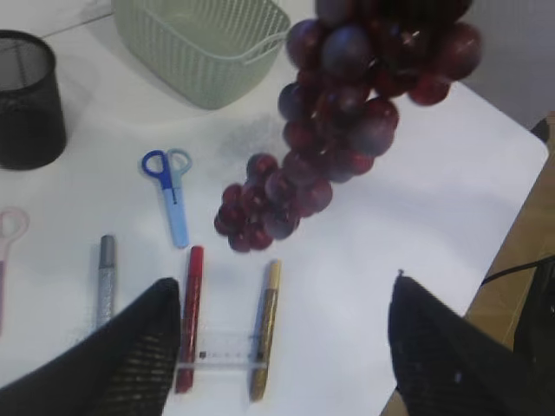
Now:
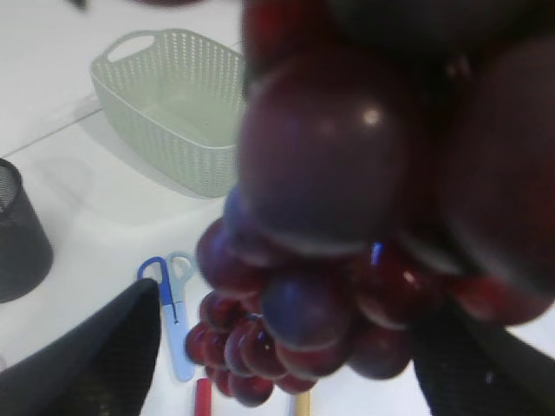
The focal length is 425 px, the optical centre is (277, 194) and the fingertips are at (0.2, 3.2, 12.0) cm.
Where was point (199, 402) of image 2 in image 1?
[193, 264]
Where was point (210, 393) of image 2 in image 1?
[202, 257]
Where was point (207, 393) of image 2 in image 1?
[200, 257]
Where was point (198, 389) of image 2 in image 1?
[192, 254]
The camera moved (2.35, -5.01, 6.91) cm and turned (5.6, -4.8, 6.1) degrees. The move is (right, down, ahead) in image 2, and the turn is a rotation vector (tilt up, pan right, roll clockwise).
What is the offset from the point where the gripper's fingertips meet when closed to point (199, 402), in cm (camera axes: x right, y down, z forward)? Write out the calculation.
Match in image 1: (193, 264)
Lens distortion: small
Corrected for the turn = (193, 264) rotated by (-5.6, 4.8, -6.1) degrees = (238, 313)
Disparity in y = 313 - 402 = -89 px
Pixels from centre = 313 - 194 = 119 px
Depth = (focal length × move down - pixels from centre × move ahead) / disparity = (425 × (-5.01) - 119 × 6.91) / (-89) = (-2129.25 - 822.29) / (-89) = -2951.54 / (-89) = 33.2 cm
Right of the camera = (x - centre x) × depth / focal length = (199 - 277) × 33.2 / 425 = -6.1 cm
Down from the camera = (y - centre y) × depth / focal length = (402 - 194) × 33.2 / 425 = 16.2 cm
Offset = (right, down, depth) - fingertips = (-6.1, 16.2, 33.2) - (0.2, 3.2, 12.0) = (-6.3, 13.0, 21.2) cm
Between the fingers? no
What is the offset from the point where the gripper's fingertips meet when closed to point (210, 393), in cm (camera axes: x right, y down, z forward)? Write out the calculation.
Match in image 1: (202, 257)
Lens distortion: small
Corrected for the turn = (202, 257) rotated by (-5.6, 4.8, -6.1) degrees = (246, 305)
Disparity in y = 305 - 393 = -88 px
Pixels from centre = 305 - 194 = 111 px
Depth = (focal length × move down - pixels from centre × move ahead) / disparity = (425 × (-5.01) - 111 × 6.91) / (-88) = (-2129.25 - 767.01) / (-88) = -2896.26 / (-88) = 32.9 cm
Right of the camera ≈ -5.2 cm
Down from the camera ≈ 15.3 cm
Offset = (right, down, depth) - fingertips = (-5.2, 15.3, 32.9) - (0.2, 3.2, 12.0) = (-5.4, 12.1, 20.9) cm
Between the fingers? no
